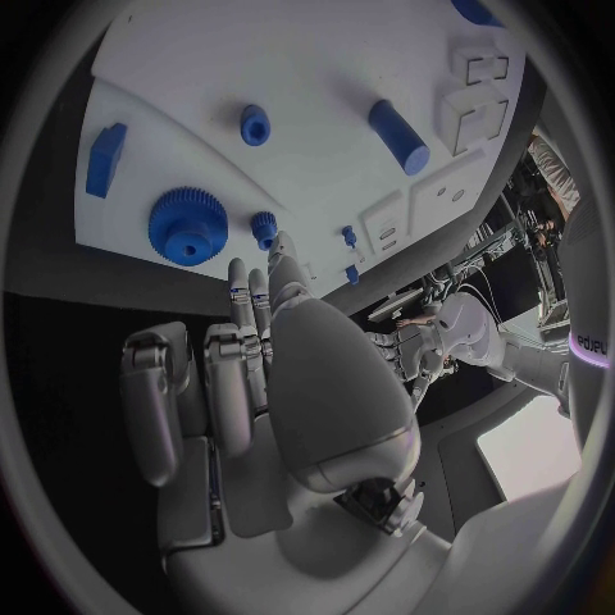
Give an estimate of the distance between the blue gear at (x=190, y=227) and the spot at pixel (x=210, y=233). (in centimeters) A rough figure will do. Say it as you would aloud.

Two centimetres

What depth does the camera see the blue gear at (x=190, y=227) at in centimeters? A rough figure will do. Say it as you would aloud.

Ten centimetres

Please tell me the depth of the spot at pixel (x=374, y=277) as seen from the camera. (in centimeters) A rough figure will do. Say it as you would aloud.

Forty centimetres

Which is further off, the spot at pixel (x=447, y=415) or the spot at pixel (x=270, y=199)?

The spot at pixel (x=447, y=415)

